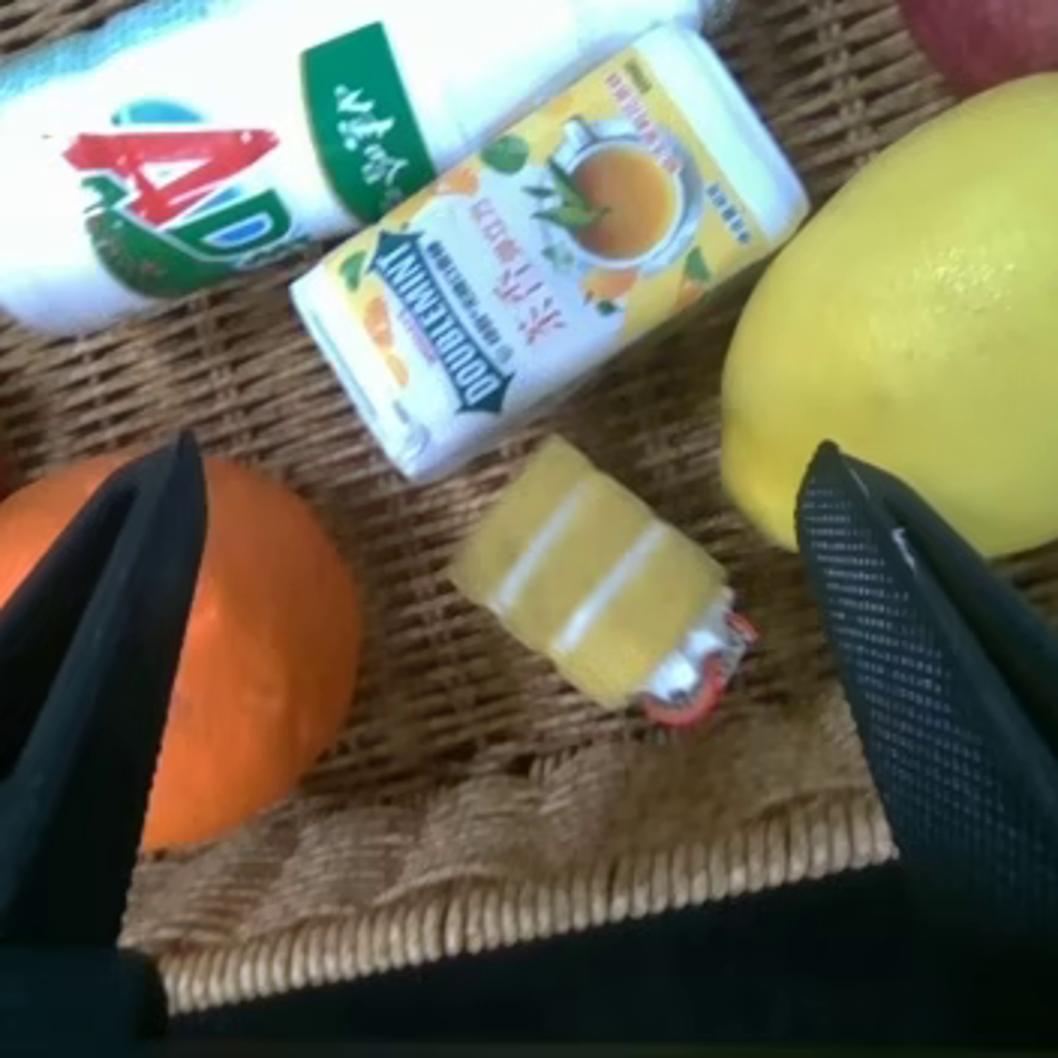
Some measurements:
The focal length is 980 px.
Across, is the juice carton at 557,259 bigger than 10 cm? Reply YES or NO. NO
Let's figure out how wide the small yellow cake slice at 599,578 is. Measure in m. 0.026
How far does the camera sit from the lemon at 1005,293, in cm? 12.9
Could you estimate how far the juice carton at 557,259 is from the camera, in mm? 161
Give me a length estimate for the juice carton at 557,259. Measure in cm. 8.0
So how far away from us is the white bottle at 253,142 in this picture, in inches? 6.6
